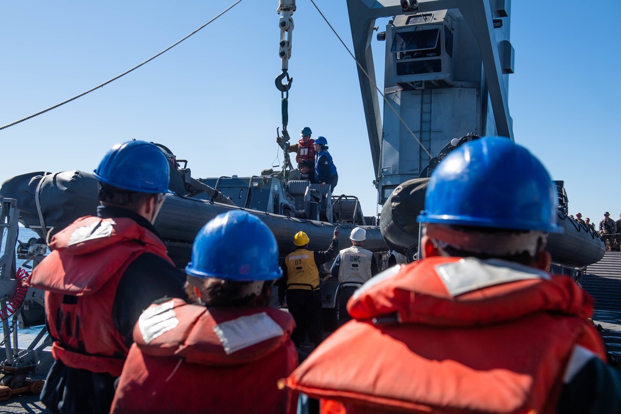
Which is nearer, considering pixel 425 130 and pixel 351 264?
pixel 351 264

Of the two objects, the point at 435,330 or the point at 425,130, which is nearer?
the point at 435,330

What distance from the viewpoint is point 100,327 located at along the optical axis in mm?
1941

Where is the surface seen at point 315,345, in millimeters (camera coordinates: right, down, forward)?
(58, 1739, 6809)

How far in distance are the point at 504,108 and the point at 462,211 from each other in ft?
51.4

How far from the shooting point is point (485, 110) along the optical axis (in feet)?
53.6

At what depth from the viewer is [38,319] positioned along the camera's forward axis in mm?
5504

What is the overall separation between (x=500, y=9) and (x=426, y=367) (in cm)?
1772

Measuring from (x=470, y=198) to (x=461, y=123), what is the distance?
15051 mm

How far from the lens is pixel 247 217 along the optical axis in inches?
66.8

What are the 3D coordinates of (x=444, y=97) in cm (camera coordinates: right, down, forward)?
(389, -320, 1577)

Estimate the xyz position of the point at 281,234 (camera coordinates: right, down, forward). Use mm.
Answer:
(-400, 387, 7520)

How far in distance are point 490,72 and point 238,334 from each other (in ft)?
48.9

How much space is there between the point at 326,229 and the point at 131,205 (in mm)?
6867

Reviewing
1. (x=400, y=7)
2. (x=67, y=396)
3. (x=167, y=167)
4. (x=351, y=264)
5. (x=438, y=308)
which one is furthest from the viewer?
(x=400, y=7)

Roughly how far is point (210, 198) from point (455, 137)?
30.3 feet

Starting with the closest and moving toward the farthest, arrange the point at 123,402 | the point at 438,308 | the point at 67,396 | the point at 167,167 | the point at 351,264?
1. the point at 438,308
2. the point at 123,402
3. the point at 67,396
4. the point at 167,167
5. the point at 351,264

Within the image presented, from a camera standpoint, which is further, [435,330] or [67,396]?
[67,396]

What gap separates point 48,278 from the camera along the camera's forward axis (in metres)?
2.05

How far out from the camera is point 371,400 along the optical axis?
1015mm

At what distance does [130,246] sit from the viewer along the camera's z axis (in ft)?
6.55

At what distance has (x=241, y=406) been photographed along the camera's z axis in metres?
1.38

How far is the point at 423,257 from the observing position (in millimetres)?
1274
